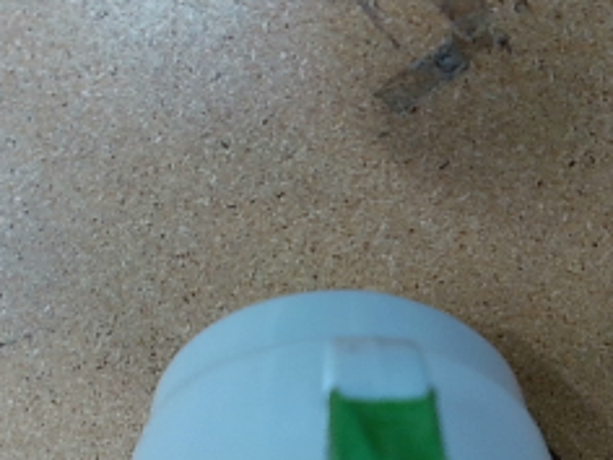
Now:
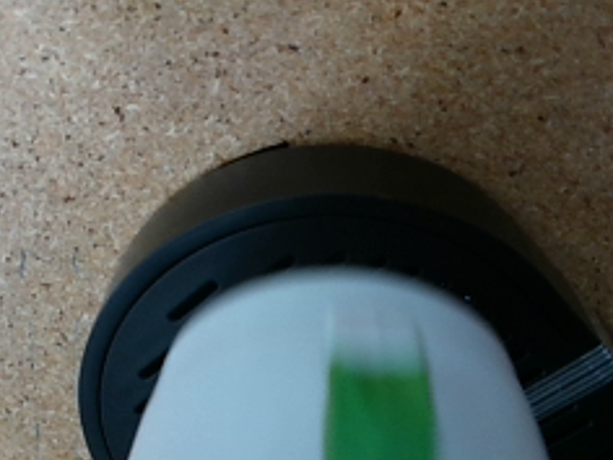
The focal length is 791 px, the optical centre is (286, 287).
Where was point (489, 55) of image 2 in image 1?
[468, 305]
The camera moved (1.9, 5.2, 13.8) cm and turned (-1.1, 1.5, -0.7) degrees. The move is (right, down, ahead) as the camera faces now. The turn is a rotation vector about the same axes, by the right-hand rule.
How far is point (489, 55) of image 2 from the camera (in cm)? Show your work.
Same point in image 1: (468, 305)
Lens distortion: small
Without the rotation = (468, 305) rotated by (1.1, -1.5, 0.7) degrees = (446, 292)
Disparity in y = 292 - 55 = 237 px
Pixels from centre = 292 - 287 = 5 px
Depth = (focal length × move down - pixels from centre × move ahead) / disparity = (791 × 5.2 - 5 × 13.8) / 237 = (4113.2 - 69) / 237 = 4044.2 / 237 = 17.1 cm
